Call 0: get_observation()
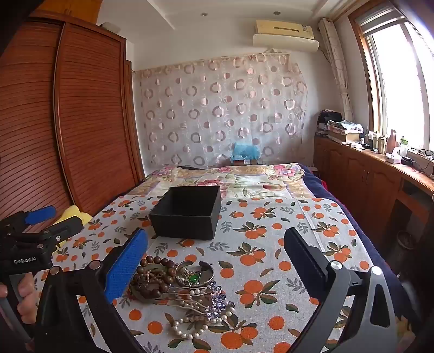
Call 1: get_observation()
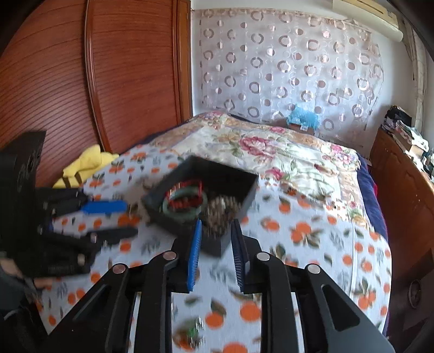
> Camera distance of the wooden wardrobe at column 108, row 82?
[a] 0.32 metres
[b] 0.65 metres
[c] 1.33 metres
[b]
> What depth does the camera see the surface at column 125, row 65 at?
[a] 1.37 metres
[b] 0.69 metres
[b]
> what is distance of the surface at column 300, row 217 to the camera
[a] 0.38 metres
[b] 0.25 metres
[b]
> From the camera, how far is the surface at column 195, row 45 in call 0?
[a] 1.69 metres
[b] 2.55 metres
[a]
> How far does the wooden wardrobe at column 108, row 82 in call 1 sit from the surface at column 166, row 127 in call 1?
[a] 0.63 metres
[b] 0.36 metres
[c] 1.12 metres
[a]
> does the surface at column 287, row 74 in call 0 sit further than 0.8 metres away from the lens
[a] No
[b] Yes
[b]
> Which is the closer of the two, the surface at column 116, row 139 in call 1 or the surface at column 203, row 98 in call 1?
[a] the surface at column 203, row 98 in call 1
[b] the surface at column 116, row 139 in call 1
[b]
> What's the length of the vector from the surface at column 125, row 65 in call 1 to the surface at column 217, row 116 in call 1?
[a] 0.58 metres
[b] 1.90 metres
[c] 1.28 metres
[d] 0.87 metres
[d]
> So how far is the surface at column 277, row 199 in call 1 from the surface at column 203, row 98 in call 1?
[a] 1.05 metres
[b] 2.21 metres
[b]
